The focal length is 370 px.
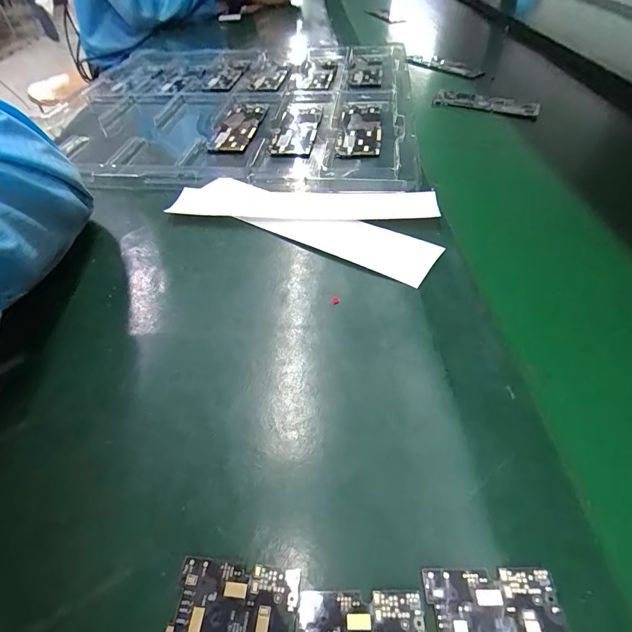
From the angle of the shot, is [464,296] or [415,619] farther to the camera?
[464,296]

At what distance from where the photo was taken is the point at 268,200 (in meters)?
0.335

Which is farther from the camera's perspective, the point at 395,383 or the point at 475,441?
the point at 395,383

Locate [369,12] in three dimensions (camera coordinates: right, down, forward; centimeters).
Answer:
(11.3, -64.0, 77.8)

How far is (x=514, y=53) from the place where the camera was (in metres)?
0.658

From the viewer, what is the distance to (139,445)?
0.592 ft

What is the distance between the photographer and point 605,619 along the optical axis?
12.9 centimetres

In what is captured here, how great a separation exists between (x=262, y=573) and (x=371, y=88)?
0.516m

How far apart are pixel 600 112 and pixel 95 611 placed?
656 millimetres

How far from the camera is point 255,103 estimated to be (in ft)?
1.503

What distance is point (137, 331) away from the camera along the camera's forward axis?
229mm

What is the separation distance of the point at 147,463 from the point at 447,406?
0.149 metres

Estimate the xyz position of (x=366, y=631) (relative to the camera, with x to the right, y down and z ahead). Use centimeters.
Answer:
(1.8, 11.1, 12.9)

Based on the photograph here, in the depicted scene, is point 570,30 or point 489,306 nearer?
point 489,306

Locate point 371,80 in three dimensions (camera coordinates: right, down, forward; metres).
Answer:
(0.072, -0.309, 0.482)

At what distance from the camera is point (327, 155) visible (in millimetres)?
366

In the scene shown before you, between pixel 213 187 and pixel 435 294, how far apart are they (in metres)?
0.219

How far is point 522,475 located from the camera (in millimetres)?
161

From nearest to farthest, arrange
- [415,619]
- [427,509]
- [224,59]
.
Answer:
[415,619]
[427,509]
[224,59]

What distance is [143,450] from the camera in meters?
0.179

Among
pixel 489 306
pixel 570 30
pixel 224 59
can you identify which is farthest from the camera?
pixel 570 30

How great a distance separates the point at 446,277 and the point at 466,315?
3.3 cm
